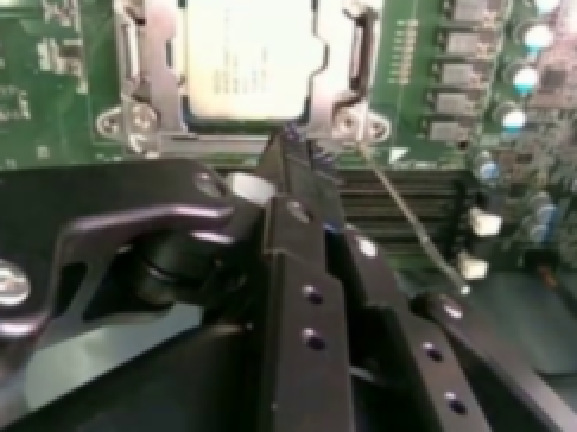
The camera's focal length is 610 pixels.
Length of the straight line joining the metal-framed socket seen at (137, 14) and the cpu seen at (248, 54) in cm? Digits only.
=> 3.7
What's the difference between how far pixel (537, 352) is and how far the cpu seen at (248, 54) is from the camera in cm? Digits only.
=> 2.9
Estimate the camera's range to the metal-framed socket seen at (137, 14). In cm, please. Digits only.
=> 18.8
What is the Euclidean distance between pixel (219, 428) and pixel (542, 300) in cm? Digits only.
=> 20.5
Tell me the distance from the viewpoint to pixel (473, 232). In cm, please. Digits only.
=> 23.0
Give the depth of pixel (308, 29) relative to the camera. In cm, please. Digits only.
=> 19.0
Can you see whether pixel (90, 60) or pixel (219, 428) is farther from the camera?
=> pixel (90, 60)
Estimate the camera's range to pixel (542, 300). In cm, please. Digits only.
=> 24.5
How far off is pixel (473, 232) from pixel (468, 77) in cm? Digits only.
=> 5.9
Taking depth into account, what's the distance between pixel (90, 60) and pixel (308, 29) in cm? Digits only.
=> 7.2
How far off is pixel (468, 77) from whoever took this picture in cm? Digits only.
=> 20.4
